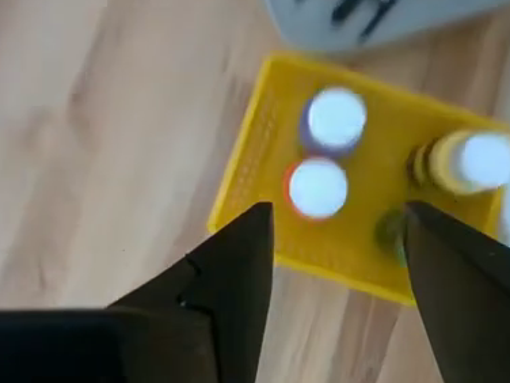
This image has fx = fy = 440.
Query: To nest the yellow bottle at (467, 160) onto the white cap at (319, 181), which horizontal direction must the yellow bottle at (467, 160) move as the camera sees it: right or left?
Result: left
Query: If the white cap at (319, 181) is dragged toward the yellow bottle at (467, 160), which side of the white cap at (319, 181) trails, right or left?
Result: left
